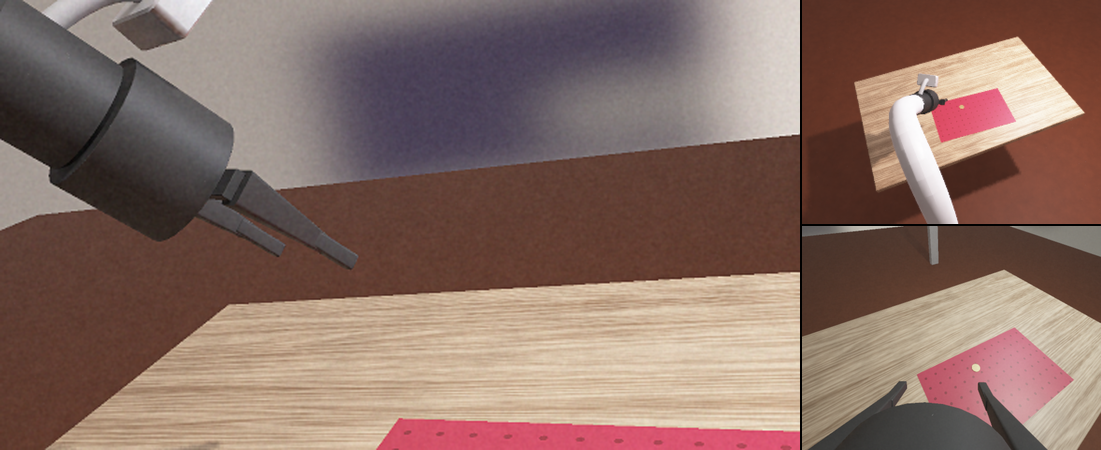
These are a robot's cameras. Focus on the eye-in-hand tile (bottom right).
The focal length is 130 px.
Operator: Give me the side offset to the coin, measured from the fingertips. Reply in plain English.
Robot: 0.072 meters to the right, more or less.
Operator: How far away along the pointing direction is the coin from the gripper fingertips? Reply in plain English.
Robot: 0.197 meters in the pointing direction.
